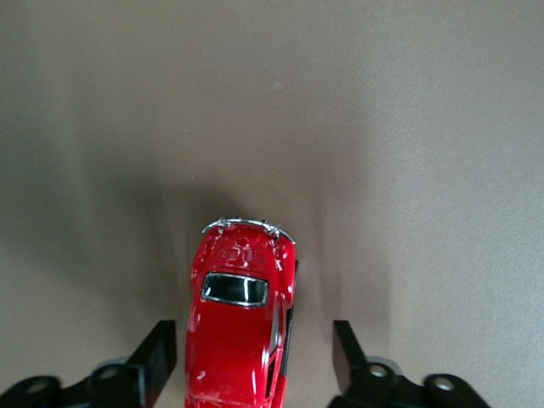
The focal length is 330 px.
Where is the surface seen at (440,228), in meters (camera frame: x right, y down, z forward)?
(0.070, 0.009, 0.137)

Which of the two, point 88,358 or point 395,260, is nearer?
point 395,260

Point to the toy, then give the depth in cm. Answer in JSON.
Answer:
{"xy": [238, 323], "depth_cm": 12.1}

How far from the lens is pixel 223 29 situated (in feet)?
0.43

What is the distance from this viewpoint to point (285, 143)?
0.454ft

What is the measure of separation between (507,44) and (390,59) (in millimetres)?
41

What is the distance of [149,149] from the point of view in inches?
5.78

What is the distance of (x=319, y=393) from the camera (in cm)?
16.2

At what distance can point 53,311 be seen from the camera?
17.3 cm

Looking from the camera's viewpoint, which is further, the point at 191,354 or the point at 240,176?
the point at 240,176

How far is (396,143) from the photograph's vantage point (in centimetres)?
13.3

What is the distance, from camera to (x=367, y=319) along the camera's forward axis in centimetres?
15.0

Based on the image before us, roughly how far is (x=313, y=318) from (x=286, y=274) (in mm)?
35

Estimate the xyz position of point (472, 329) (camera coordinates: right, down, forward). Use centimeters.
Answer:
(8.8, 5.4, 14.5)

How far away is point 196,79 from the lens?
138 millimetres

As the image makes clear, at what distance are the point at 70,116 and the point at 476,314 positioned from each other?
202 mm

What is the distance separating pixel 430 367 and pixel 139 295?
0.470ft

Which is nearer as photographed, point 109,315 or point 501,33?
point 501,33
